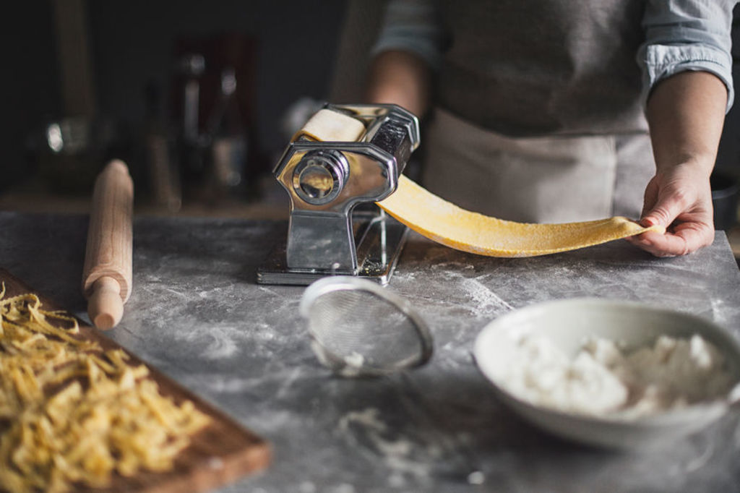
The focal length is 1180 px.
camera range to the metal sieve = 129 centimetres
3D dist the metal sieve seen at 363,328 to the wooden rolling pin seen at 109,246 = 35 centimetres
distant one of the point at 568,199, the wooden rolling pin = the point at 568,199
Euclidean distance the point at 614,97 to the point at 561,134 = 10 centimetres
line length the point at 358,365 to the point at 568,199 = 76 centimetres
